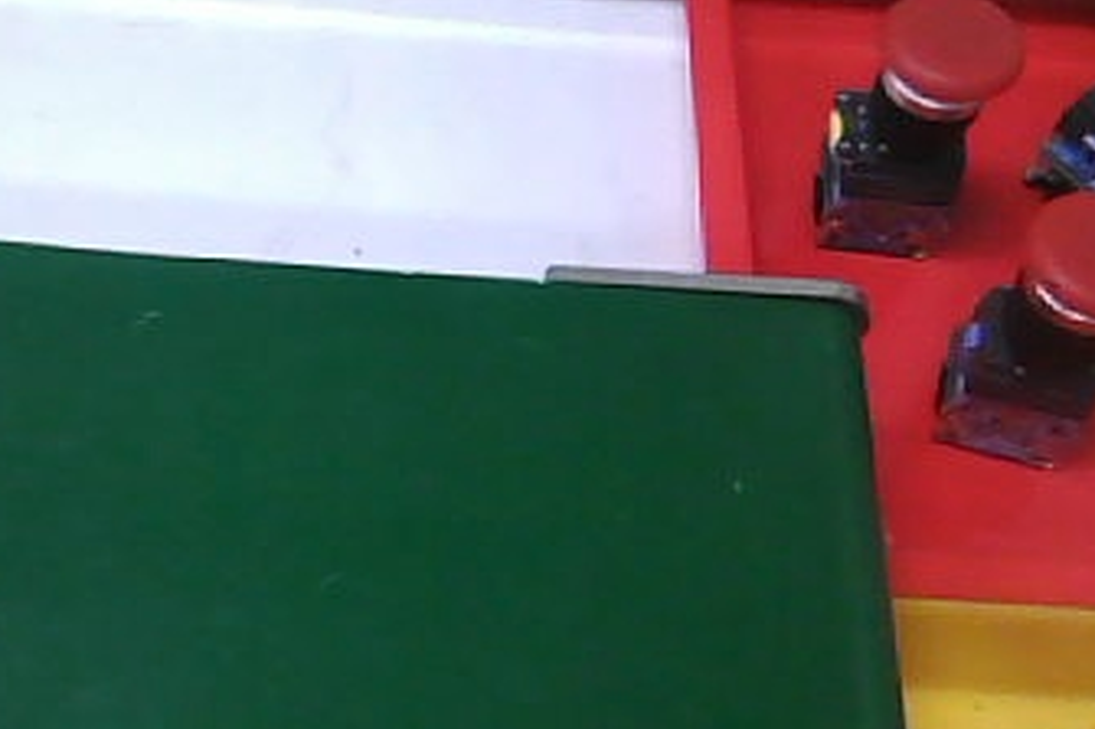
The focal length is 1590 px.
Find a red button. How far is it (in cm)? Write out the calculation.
Position in the image: (949, 44)
Edges: (884, 47), (1021, 47)
Apparent size = 1021 - 884 = 137 px
Physical size: about 3.5 cm
Distance = focal length * physical size / apparent size = 1590 * 3.5 / 137 = 40.6 cm
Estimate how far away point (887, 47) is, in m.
0.43
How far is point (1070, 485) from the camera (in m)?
0.44
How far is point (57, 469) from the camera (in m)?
0.36
